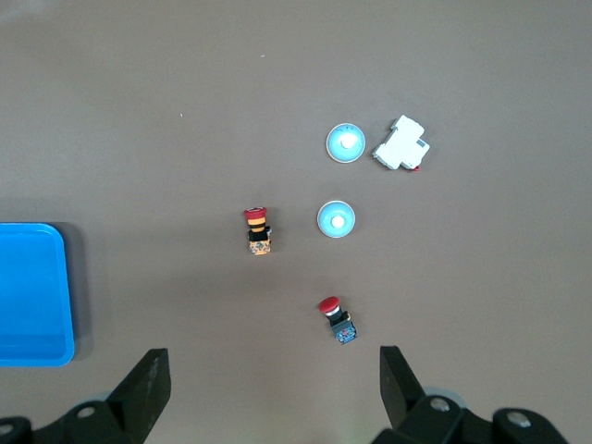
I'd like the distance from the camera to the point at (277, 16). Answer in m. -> ~0.575 meters
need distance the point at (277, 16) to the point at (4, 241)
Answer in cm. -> ~62.0 centimeters
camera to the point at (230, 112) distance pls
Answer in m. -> ~0.600 meters
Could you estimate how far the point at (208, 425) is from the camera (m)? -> ~0.690 meters
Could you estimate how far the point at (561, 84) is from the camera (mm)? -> ~576 millimeters
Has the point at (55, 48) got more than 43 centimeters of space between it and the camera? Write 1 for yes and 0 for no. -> 1
